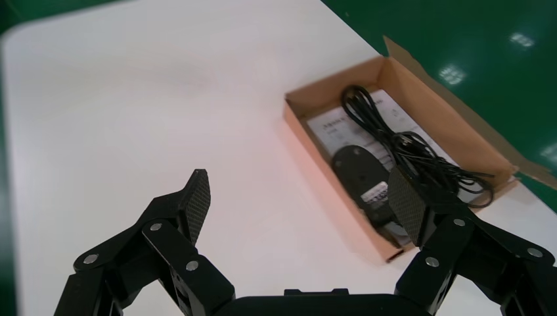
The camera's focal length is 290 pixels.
the open cardboard box at (430, 95) depth estimate (meters) = 0.40
depth to the black mouse at (360, 172) (meters) = 0.35
est. distance the open cardboard box at (430, 95) to the point at (46, 170) (meters) = 0.52
camera-to-point at (402, 64) distance (meters) = 0.43
the point at (46, 170) observed depth (meters) = 0.37
farther target (the point at (460, 285), the point at (497, 277)) = point at (460, 285)
